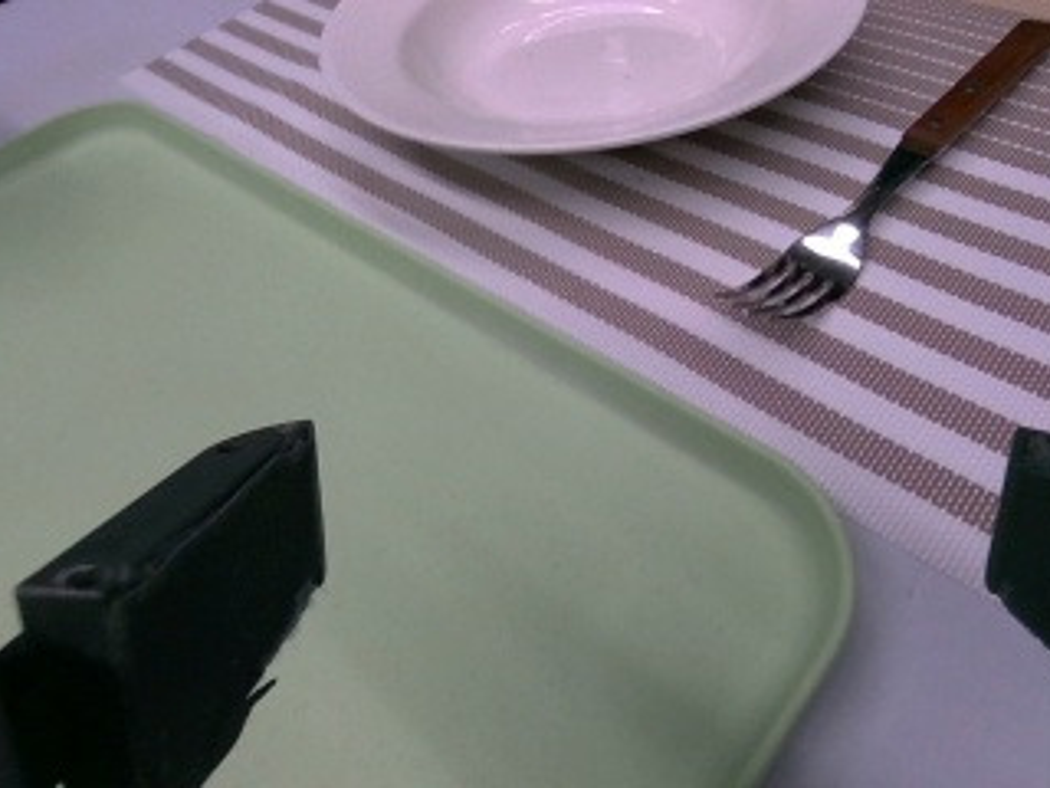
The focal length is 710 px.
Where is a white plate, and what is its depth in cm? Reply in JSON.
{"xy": [474, 73], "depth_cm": 30.1}
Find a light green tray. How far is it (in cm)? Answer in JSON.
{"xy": [572, 632], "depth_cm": 15.7}
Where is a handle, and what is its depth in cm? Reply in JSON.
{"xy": [976, 90], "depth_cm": 24.9}
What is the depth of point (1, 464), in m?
0.21
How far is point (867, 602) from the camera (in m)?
0.16
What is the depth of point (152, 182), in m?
0.29
